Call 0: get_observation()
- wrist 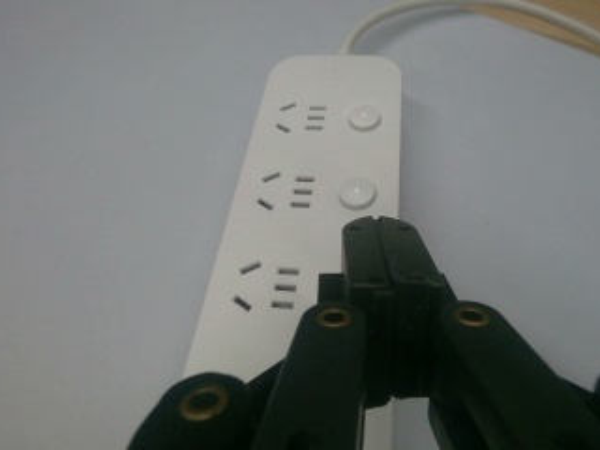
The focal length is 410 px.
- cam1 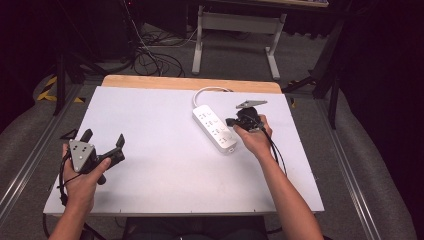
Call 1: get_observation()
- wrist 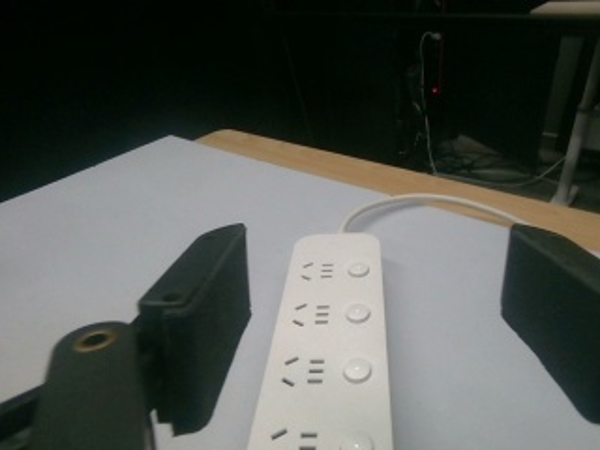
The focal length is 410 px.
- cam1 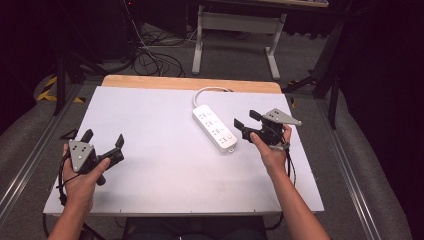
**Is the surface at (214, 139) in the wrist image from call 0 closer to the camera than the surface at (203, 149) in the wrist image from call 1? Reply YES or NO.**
YES.

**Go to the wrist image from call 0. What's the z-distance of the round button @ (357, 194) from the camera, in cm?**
16.1

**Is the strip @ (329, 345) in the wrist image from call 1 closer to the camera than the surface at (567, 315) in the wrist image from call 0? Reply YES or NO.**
NO.

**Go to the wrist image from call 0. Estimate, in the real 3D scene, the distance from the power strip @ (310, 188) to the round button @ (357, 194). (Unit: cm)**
2.0

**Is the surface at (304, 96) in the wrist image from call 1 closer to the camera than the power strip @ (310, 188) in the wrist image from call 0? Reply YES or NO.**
NO.

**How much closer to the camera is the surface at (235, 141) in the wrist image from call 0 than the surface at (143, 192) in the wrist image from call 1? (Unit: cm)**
27.4

